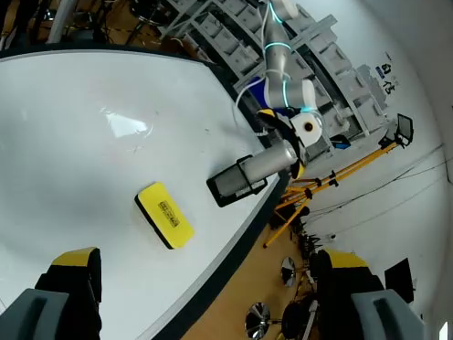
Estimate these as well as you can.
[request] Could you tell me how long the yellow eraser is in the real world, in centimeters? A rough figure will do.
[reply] 11 centimetres, roughly.
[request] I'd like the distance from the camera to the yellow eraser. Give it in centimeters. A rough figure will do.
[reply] I'd estimate 30 centimetres.
